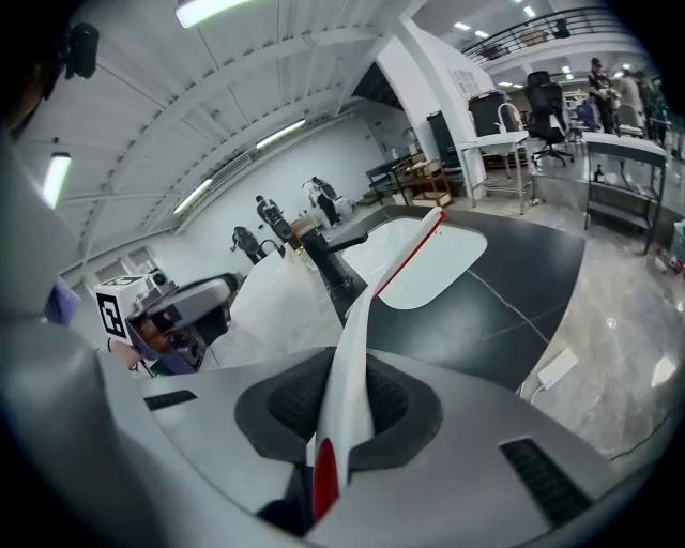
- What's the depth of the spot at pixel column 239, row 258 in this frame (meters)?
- 4.624 meters
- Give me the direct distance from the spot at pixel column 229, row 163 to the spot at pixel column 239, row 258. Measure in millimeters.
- 2795 millimeters
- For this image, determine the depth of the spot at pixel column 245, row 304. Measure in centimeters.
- 150.1 centimeters
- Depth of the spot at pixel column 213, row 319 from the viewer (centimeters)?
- 18.2 centimeters
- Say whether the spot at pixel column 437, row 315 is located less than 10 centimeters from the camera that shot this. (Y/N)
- N
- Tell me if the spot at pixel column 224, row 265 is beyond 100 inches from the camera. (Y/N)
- Y
